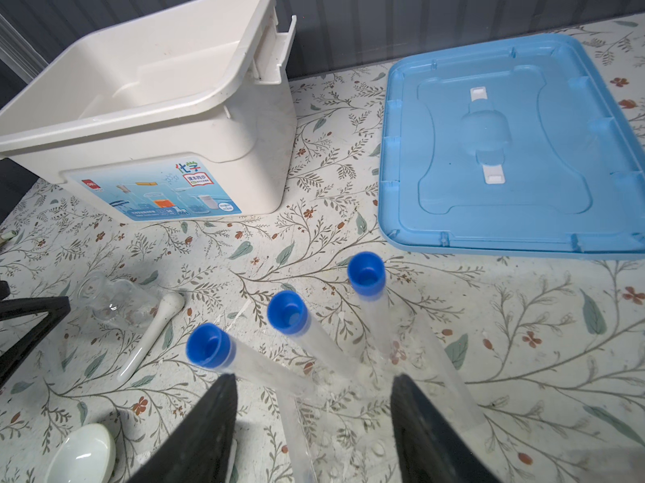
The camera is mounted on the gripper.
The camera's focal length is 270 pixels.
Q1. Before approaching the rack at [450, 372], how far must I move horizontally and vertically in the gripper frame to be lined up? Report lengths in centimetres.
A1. The in-plane displacement from the gripper axis to the rack at [450, 372] amounts to 11 centimetres right and 11 centimetres down.

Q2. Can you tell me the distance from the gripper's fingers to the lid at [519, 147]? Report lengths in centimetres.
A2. Straight-line range from the fingertips to the lid at [519, 147]: 35 centimetres.

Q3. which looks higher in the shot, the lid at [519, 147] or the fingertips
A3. In the shot, the lid at [519, 147] appears higher than the fingertips.

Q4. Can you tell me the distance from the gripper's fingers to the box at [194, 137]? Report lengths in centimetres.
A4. Straight-line range from the fingertips to the box at [194, 137]: 23 centimetres.

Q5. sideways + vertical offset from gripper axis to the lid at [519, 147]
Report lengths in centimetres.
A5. To line the gripper up with the lid at [519, 147] in its own frame, it should move 24 centimetres right and 3 centimetres up.

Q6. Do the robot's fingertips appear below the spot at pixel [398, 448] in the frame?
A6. No.

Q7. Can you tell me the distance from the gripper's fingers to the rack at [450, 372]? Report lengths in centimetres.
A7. Straight-line range from the fingertips to the rack at [450, 372]: 18 centimetres.

